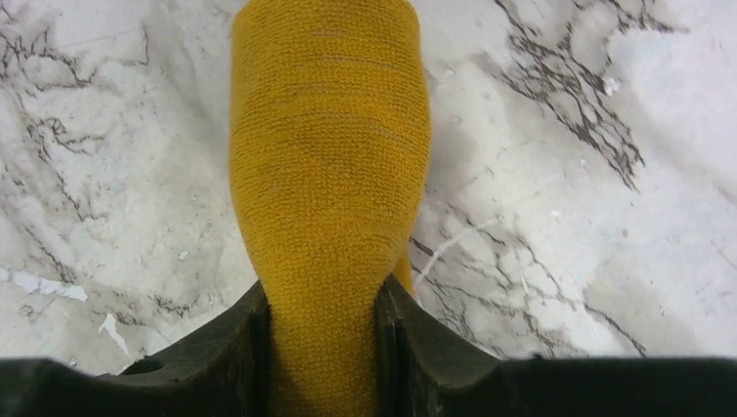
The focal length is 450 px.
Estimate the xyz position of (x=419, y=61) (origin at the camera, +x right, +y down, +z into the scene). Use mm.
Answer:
(15, -43, 133)

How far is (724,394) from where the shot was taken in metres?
0.033

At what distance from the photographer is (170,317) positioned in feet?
0.573

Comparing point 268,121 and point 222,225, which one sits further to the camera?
point 222,225

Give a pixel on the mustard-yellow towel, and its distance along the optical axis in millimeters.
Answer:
[328,151], 113 millimeters

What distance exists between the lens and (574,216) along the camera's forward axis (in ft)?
0.540

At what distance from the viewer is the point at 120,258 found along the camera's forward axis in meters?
0.177

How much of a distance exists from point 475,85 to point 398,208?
7.1 centimetres

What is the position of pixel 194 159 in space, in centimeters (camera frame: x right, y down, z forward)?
(-7.0, -2.0, 17.5)

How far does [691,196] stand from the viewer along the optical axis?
6.37 inches

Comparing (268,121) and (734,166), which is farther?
(734,166)

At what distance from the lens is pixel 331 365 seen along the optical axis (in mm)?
106

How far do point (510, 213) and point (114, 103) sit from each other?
16.3 cm

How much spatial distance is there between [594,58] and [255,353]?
0.156 metres

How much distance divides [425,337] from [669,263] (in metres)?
0.122

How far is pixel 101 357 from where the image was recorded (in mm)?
176

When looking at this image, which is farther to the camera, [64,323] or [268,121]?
[64,323]

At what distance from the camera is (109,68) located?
7.05 inches
